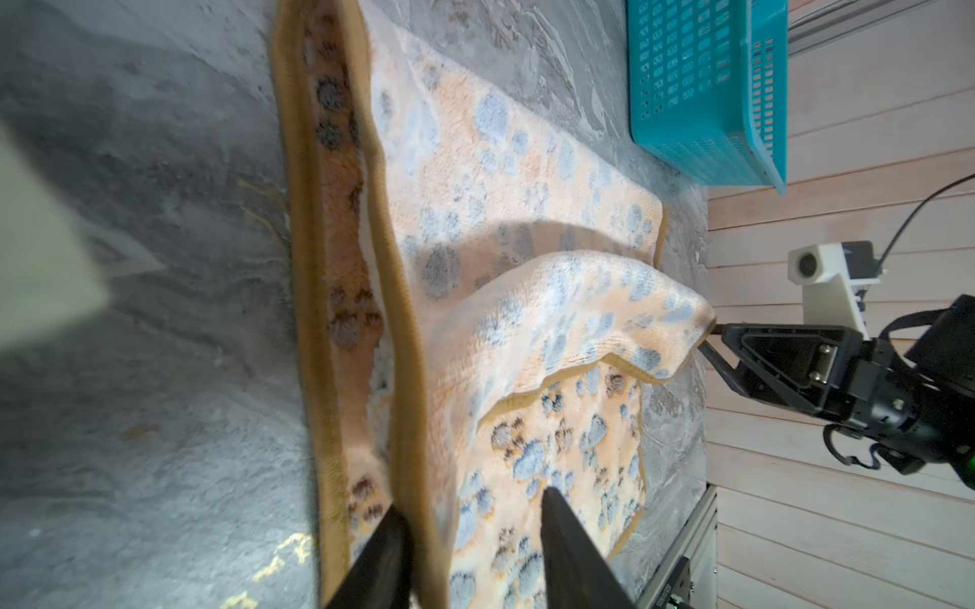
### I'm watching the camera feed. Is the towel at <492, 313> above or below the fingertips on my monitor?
above

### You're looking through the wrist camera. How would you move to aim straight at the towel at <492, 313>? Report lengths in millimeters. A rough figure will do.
right by 8 mm and up by 21 mm

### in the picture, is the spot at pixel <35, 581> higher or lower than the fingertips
lower

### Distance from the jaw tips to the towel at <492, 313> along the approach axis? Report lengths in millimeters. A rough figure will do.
approximately 70 mm

